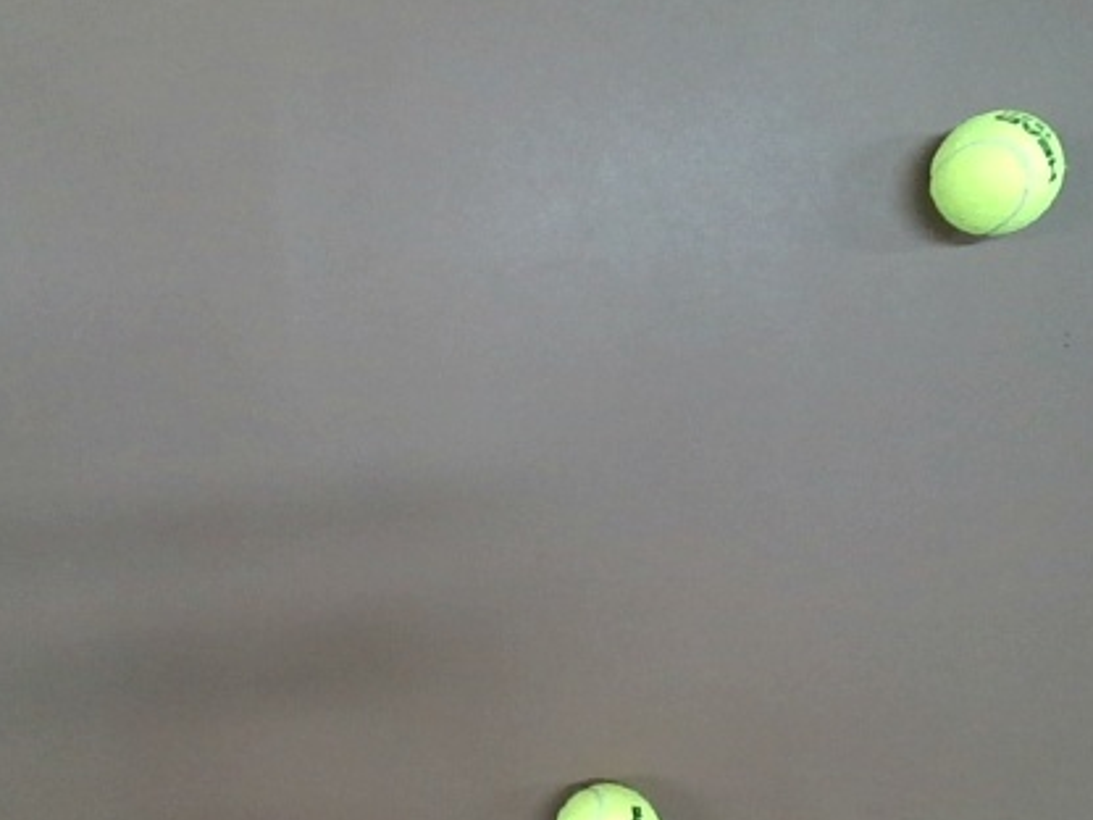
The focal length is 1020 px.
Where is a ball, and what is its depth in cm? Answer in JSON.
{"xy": [997, 169], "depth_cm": 54.3}
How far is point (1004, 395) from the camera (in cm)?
61.8
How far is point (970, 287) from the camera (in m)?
0.608
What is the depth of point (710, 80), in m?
0.593
